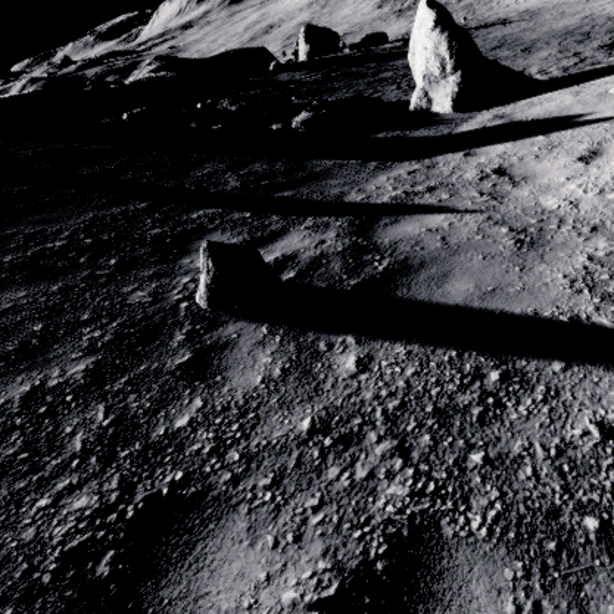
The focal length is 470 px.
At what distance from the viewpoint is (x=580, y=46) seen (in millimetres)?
19300

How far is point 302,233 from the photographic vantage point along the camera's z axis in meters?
5.33

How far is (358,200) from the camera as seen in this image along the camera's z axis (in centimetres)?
621

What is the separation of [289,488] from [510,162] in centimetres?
581

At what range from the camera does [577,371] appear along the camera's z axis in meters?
2.57

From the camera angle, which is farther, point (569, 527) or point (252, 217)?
point (252, 217)

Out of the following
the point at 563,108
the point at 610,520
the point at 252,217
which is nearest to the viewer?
the point at 610,520

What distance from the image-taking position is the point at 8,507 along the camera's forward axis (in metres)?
2.35

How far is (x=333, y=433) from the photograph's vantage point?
248 centimetres

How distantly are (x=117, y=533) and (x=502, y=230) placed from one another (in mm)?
3978

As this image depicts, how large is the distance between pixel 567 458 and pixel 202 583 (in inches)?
65.5

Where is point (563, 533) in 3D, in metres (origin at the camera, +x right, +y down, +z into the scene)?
(1.01, 0.89, 1.80)

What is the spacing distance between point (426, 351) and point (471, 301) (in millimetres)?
711

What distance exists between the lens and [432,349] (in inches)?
117

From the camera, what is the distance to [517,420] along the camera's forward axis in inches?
92.2

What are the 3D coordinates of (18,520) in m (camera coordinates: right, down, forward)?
(-1.35, 1.00, 2.28)

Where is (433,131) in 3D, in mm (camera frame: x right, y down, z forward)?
(2711, -3723, 9895)

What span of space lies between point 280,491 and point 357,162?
277 inches

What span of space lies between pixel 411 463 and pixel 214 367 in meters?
1.52

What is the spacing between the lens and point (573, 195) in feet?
15.7

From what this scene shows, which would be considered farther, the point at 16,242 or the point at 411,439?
the point at 16,242

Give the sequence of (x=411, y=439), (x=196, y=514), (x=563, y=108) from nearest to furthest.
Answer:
(x=196, y=514) → (x=411, y=439) → (x=563, y=108)

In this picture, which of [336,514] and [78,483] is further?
[78,483]
